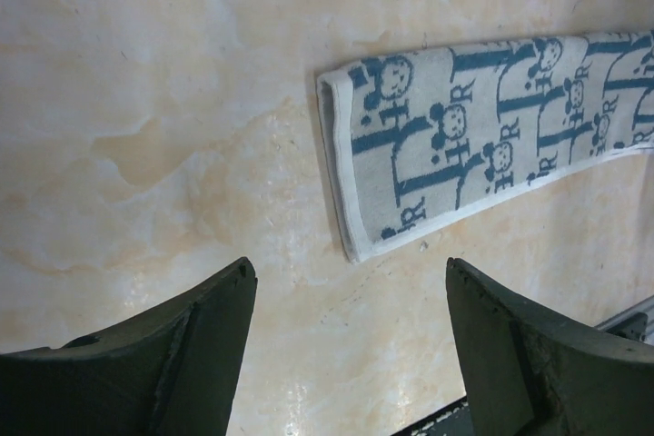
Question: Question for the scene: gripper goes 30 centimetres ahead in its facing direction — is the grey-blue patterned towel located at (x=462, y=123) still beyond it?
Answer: nope

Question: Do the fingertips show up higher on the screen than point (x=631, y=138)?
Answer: nope

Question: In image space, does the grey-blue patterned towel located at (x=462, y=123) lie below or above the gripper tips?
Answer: above

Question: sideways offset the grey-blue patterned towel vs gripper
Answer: right: 8.2 centimetres

